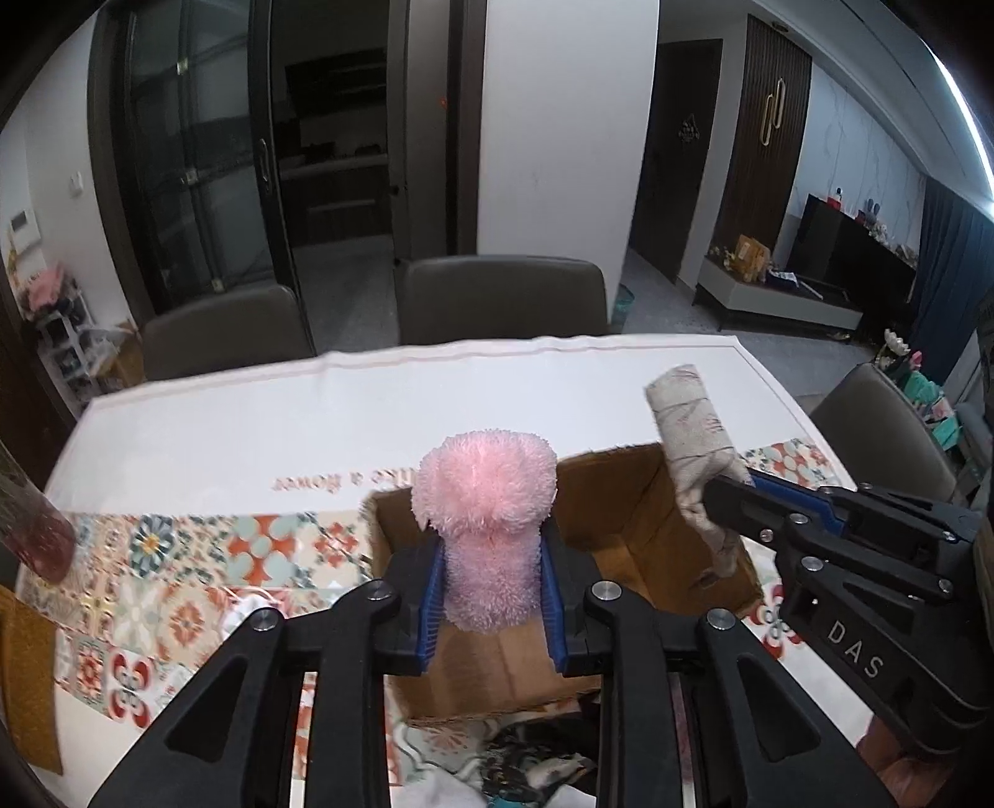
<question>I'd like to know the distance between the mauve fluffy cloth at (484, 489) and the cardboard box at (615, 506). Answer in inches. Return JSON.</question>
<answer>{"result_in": 10.7}</answer>
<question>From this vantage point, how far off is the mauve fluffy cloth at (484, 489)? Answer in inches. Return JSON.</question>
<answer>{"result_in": 3.5}</answer>
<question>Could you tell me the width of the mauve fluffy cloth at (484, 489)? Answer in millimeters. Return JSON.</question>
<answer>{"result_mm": 34}</answer>
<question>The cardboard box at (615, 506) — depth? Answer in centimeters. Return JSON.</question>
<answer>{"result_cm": 32.8}</answer>
